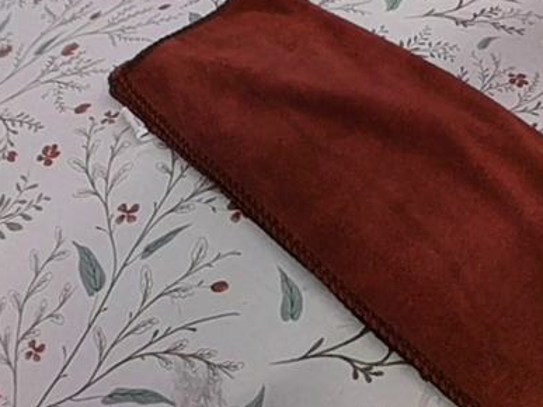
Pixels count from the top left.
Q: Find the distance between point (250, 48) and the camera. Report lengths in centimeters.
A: 28.6 centimeters from the camera.
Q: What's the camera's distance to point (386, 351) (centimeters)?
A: 19.5 centimeters from the camera.
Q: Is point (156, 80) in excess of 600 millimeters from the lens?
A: No.
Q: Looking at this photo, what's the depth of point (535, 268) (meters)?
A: I'd say 0.194 meters.
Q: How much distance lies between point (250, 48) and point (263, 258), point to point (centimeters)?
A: About 13.6 centimeters apart.
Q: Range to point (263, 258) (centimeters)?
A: Close to 22.6 centimeters.
